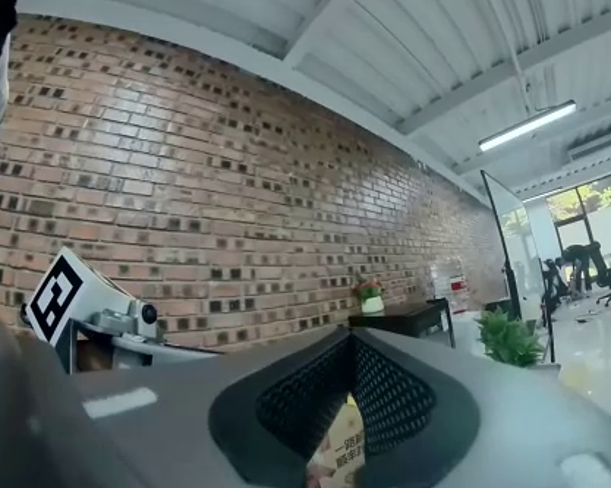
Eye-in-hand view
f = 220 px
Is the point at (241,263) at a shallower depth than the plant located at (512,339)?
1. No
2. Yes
1.
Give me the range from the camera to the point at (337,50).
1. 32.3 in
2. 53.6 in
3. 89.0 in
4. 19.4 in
2.
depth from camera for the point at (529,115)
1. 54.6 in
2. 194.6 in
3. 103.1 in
1.
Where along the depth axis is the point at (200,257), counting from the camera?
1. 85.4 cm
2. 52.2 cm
1.
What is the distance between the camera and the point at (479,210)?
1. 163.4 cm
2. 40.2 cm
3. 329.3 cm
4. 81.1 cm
3.
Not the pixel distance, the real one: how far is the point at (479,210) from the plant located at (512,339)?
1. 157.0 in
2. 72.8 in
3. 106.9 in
1.
